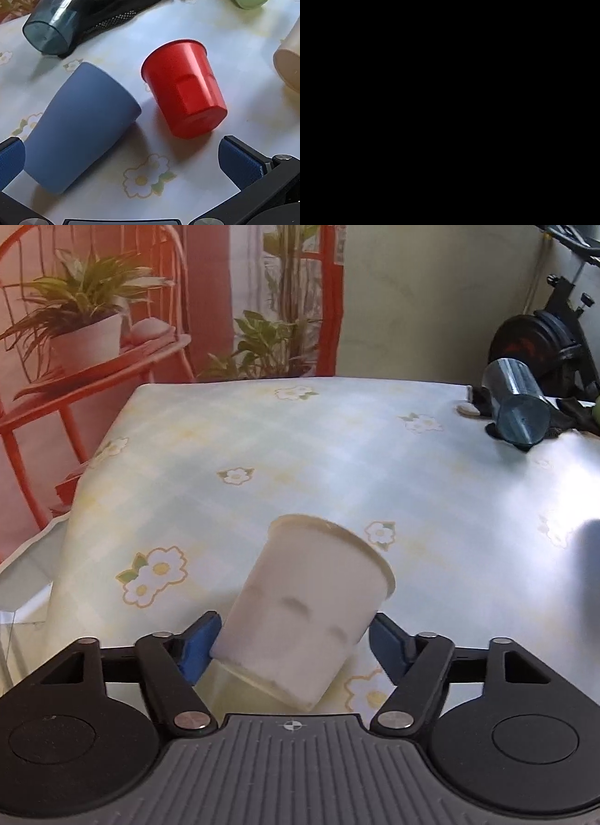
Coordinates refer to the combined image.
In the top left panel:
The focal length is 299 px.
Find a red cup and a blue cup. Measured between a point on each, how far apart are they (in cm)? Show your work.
Red cup: at (185, 87), depth ≈ 22.7 cm
Blue cup: at (80, 124), depth ≈ 22.7 cm
Offset across the image ≈ 8.7 cm
Depth offset = 22.7 - 22.7 = 0.0 cm
Straight-line distance = √(offset across the image² + depth offset²) = √(8.7² + 0.0²) = 8.7 cm
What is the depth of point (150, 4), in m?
0.40
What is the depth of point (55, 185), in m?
0.22
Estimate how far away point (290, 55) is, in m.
0.22
